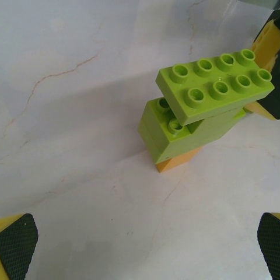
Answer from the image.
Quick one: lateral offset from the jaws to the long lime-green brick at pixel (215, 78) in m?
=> right 0.04
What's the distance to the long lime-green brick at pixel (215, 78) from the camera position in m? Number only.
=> 0.13
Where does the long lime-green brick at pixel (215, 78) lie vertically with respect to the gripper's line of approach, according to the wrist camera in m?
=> up 0.05
